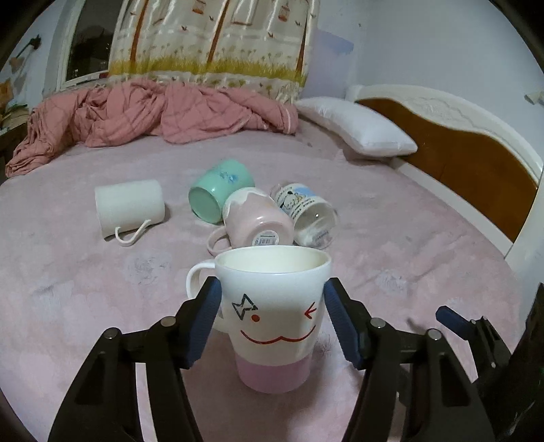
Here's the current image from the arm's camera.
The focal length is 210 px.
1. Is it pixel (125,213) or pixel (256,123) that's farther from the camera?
pixel (256,123)
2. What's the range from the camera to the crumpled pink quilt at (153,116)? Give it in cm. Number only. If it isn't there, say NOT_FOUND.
70.1
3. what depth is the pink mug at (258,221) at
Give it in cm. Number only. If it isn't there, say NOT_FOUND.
24.2
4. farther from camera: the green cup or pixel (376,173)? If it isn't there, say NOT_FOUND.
pixel (376,173)
